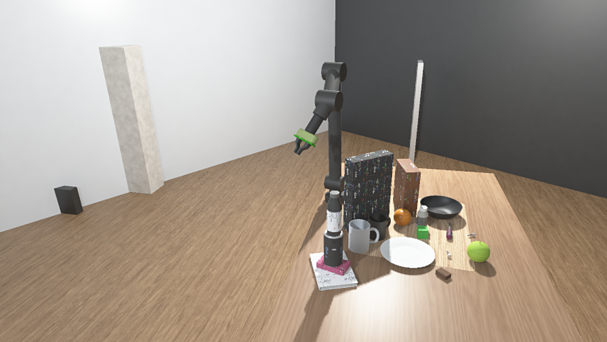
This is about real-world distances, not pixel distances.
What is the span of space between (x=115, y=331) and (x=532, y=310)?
7.269 ft

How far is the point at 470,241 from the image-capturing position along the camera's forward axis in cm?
150.4

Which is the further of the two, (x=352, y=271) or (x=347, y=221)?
(x=347, y=221)

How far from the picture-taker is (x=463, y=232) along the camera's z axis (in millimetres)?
1568

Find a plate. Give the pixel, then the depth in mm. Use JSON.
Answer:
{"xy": [407, 252], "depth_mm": 1441}

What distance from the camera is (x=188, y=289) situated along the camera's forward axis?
2.643 metres

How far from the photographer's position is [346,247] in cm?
148.6

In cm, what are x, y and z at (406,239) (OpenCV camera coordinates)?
(40.1, 26.6, 150.3)

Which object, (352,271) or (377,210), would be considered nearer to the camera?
(352,271)

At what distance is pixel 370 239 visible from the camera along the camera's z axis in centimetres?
153.0

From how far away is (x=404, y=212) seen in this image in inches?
62.83

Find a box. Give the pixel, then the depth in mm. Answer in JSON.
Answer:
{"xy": [367, 186], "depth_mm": 1525}

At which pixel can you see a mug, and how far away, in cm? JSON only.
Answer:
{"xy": [379, 225], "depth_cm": 149.5}

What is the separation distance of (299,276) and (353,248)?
0.814 feet

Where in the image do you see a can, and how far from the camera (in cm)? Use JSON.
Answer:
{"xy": [332, 250], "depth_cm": 128.3}

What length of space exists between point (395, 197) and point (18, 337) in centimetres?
233.1

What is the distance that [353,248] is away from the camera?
1.448 meters

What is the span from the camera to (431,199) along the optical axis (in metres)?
1.764

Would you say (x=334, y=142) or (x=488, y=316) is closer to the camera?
(x=488, y=316)

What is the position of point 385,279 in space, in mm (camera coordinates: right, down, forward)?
(277, 367, 1306)

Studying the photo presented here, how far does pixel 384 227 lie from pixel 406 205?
0.220 meters
